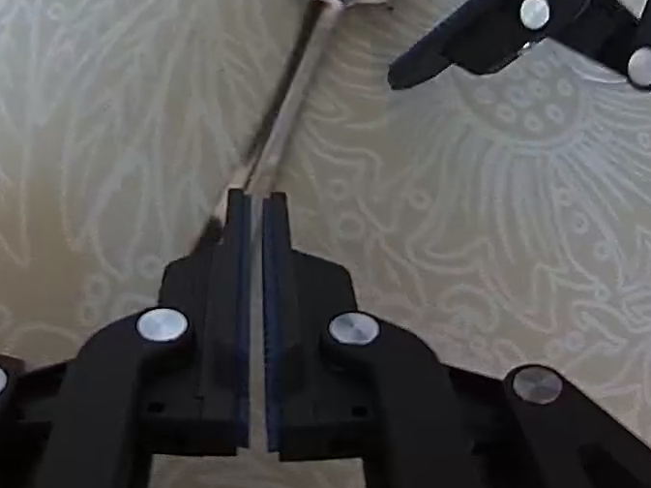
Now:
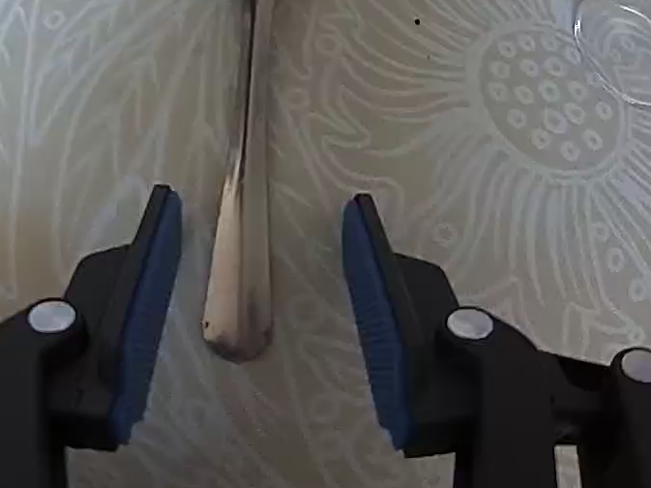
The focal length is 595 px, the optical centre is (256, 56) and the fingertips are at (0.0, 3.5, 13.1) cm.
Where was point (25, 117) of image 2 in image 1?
[32, 100]
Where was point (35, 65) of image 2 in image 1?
[40, 52]
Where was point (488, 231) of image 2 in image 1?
[459, 196]
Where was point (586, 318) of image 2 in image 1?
[553, 275]
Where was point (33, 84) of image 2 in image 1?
[38, 70]
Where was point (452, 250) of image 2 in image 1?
[426, 213]
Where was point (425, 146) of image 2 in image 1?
[399, 120]
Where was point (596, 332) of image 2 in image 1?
[564, 288]
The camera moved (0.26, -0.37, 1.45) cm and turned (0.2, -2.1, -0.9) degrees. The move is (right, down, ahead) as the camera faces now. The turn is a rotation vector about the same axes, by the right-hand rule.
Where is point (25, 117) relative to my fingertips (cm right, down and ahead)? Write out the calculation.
Match in image 1: (32, 100)
Lens distortion: large, but it has little effect on this depth
Without the rotation = (32, 100) rotated by (-0.2, 2.1, 0.9) degrees = (56, 98)
Disparity in x = 56 - 25 = 31 px
Pixels from centre = 56 - 256 = -200 px
Depth = (focal length × move right - pixels from centre × move ahead) / disparity = (595 × 0.26 - (-200) × 1.45) / 31 = (154.7 - (-290)) / 31 = 444.7 / 31 = 14.3 cm
Right of the camera ≈ -5.9 cm
Down from the camera ≈ 1.6 cm
Offset = (right, down, depth) - fingertips = (-5.9, 1.6, 14.3) - (0.0, 3.5, 13.1) = (-5.9, -1.9, 1.2) cm
Between the fingers? no
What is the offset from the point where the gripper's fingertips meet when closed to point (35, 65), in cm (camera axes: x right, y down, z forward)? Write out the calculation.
Match in image 1: (40, 52)
Lens distortion: small
Without the rotation = (40, 52) rotated by (-0.2, 2.1, 0.9) degrees = (64, 51)
Disparity in x = 64 - 35 = 29 px
Pixels from centre = 64 - 256 = -192 px
Depth = (focal length × move right - pixels from centre × move ahead) / disparity = (595 × 0.26 - (-192) × 1.45) / 29 = (154.7 - (-278.4)) / 29 = 433.1 / 29 = 14.9 cm
Right of the camera ≈ -5.8 cm
Down from the camera ≈ 0.2 cm
Offset = (right, down, depth) - fingertips = (-5.8, 0.2, 14.9) - (0.0, 3.5, 13.1) = (-5.8, -3.3, 1.8) cm
Between the fingers? no
